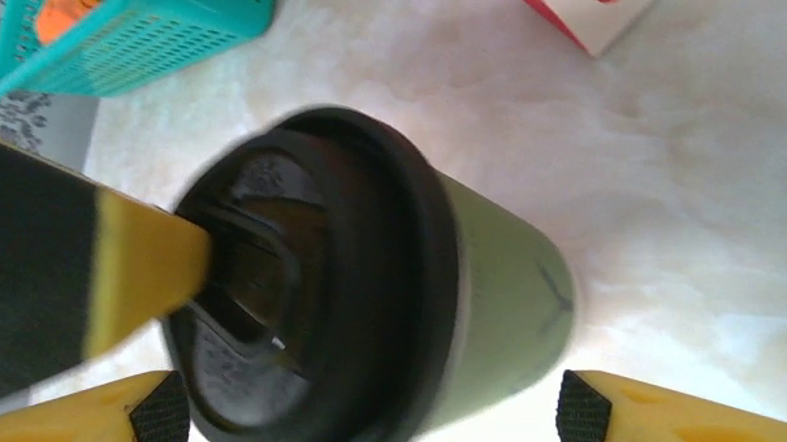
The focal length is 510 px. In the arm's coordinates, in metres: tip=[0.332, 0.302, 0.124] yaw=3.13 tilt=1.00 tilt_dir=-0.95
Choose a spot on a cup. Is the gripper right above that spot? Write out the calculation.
Cup: at (501, 289)
Going straight down, the gripper lands at: (392, 394)
Gap right in the image ≈ 0.001 m
Gap up in the image ≈ 0.023 m
Image right, in the arm's axes = (cos(yaw), sin(yaw)) = (cos(3.13), sin(3.13)) = (-1.000, 0.012)
Image up, in the arm's axes = (-sin(yaw), cos(yaw)) = (-0.012, -1.000)
Move = gap right * image right + gap up * image up = 0.001 * (-1.000, 0.012) + 0.023 * (-0.012, -1.000) = (-0.001, -0.023) m
Target = tip + move = (0.332, 0.302) + (-0.001, -0.023) = (0.331, 0.279) m
Distance to move = sqrt((-0.001)^2 + (-0.023)^2) = 0.023 m
Lined up (within 0.02 m)? 0.023 >= 0.02, so no
